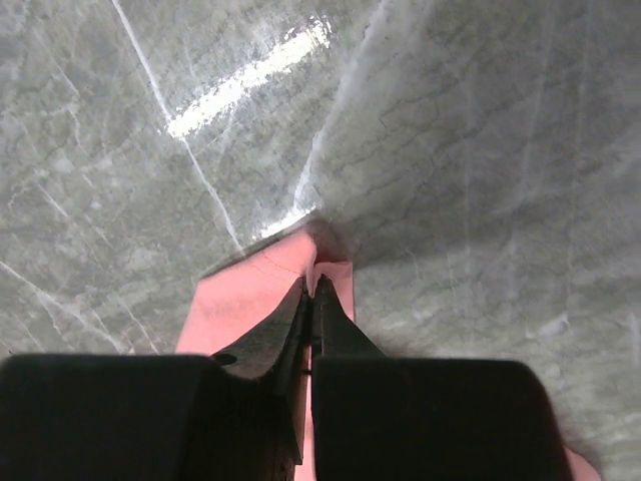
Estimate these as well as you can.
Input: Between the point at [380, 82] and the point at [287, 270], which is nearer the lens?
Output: The point at [380, 82].
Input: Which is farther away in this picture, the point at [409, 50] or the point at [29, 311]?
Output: The point at [29, 311].
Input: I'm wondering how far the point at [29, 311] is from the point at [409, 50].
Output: About 0.238 metres.
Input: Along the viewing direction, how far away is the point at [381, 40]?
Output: About 0.107 metres.
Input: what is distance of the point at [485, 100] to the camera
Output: About 0.110 metres.
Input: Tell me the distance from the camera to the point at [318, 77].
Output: About 0.116 metres.
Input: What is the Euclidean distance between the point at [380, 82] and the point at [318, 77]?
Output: About 0.018 metres.
